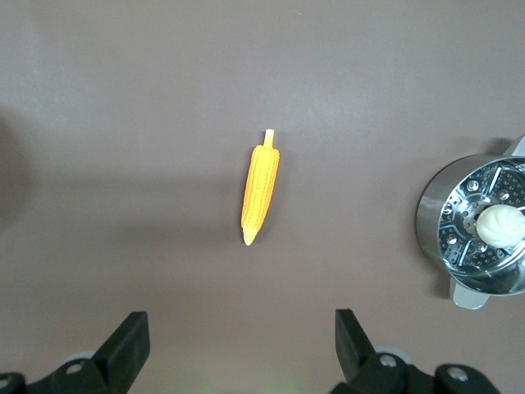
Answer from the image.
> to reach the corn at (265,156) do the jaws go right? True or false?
True
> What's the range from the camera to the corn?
53.6 centimetres
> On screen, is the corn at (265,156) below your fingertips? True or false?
False
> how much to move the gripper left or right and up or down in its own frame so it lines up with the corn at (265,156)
1.6 centimetres to the right, then 8.6 centimetres up
